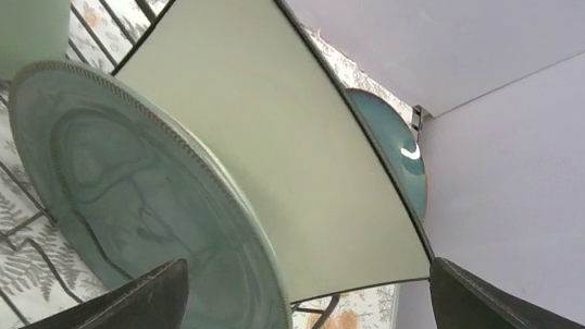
1. Relative to where the hand is now, is the teal plate at (134, 192) left or right?
Left
2. Find the depth of the teal plate at (134, 192). Roughly is fine.
10 in
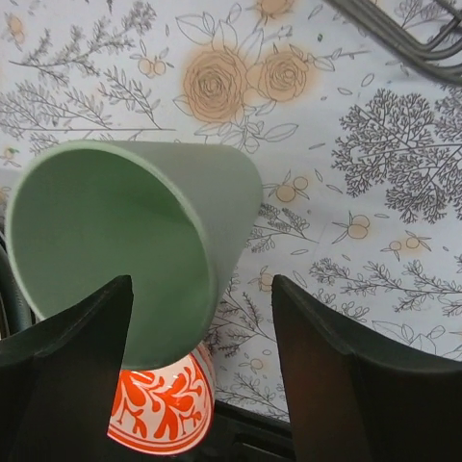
3. Relative to where the hand is now, is the bowl at (162, 409) left or right?
Left
4. Find the depth of the pale green cup. Roughly is fine.
9 in
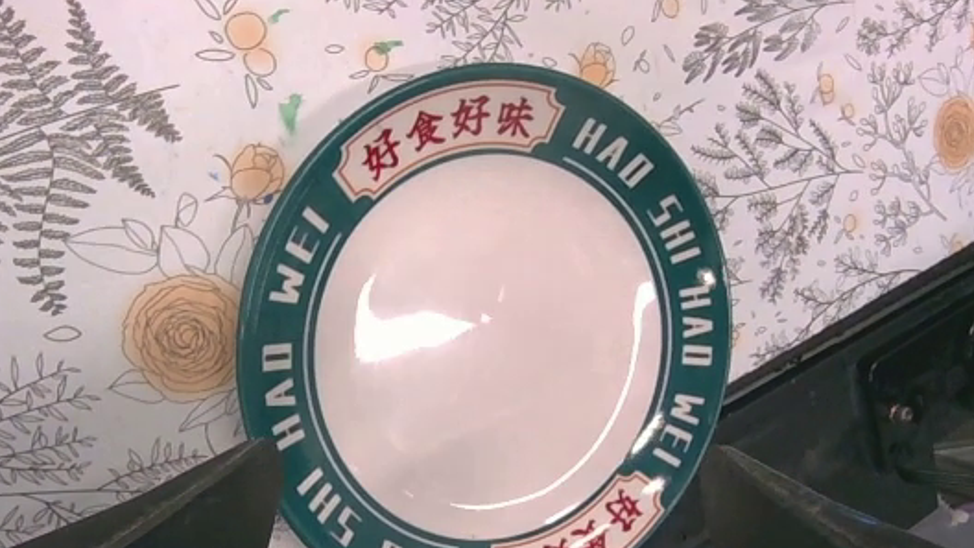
5. Find the depth of the plate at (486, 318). Roughly is fine.
11 in
